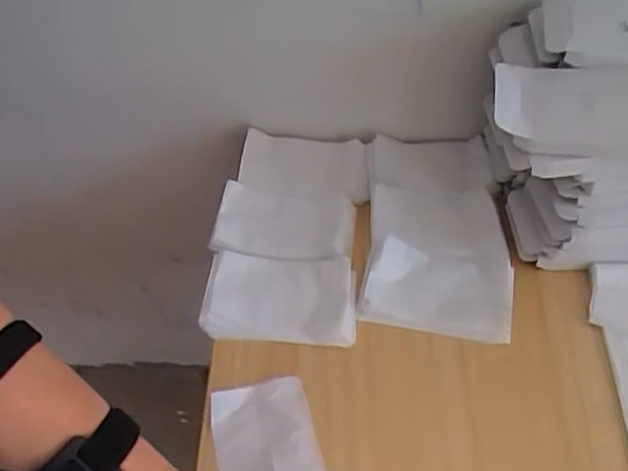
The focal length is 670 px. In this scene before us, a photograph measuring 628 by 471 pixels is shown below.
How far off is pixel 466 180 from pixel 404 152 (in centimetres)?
7.0

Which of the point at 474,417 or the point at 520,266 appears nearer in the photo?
the point at 474,417

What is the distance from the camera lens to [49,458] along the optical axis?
0.342 metres

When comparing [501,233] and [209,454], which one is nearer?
[209,454]

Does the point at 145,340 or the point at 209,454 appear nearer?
the point at 209,454

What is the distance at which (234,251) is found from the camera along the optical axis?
0.614 m

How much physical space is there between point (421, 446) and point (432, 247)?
180 mm

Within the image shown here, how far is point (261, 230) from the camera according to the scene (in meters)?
0.621

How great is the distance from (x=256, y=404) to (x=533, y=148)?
0.956ft

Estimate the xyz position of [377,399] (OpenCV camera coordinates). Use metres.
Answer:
(0.052, 0.135, 0.547)

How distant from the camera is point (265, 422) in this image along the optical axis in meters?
0.521

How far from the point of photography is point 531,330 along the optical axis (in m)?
0.566

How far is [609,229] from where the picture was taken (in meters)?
0.563

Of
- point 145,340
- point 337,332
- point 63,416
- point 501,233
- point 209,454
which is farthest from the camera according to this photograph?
point 145,340

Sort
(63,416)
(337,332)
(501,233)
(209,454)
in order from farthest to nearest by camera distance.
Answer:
(501,233)
(337,332)
(209,454)
(63,416)

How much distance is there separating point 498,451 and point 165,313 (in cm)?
56.3

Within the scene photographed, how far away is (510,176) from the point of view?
0.645 meters

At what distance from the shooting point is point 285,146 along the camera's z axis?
70.3 cm

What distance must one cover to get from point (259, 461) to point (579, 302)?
309 mm

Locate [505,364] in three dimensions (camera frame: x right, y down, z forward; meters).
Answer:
(0.160, 0.108, 0.552)

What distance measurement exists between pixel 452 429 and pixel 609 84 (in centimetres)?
31.0

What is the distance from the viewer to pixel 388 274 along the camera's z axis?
59.6cm

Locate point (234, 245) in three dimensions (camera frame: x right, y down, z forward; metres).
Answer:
(-0.073, 0.010, 0.616)
